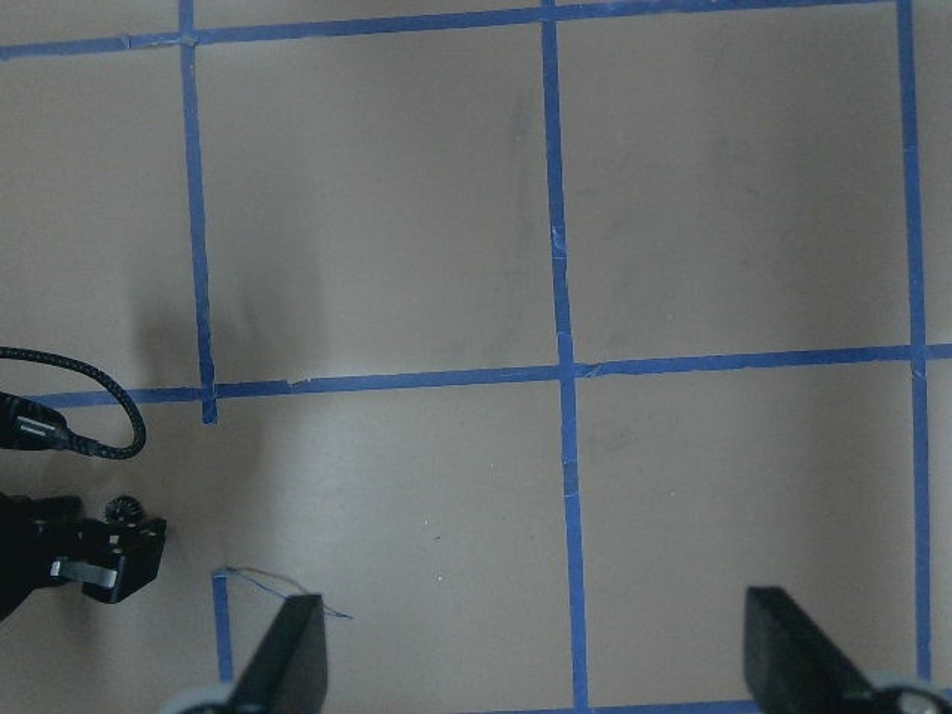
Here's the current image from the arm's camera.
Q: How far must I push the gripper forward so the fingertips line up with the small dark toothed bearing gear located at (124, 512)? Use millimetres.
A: 307
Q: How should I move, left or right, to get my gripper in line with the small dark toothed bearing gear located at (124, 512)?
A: left
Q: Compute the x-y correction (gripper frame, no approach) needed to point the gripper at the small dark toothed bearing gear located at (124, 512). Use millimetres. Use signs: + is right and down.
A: [-257, 84]
